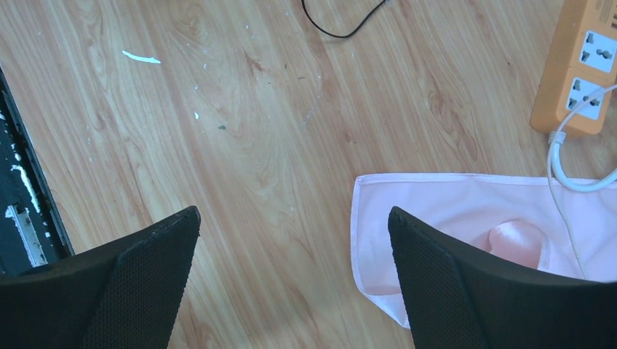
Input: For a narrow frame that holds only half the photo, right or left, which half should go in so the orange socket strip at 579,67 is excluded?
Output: left
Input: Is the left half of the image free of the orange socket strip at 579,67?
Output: yes
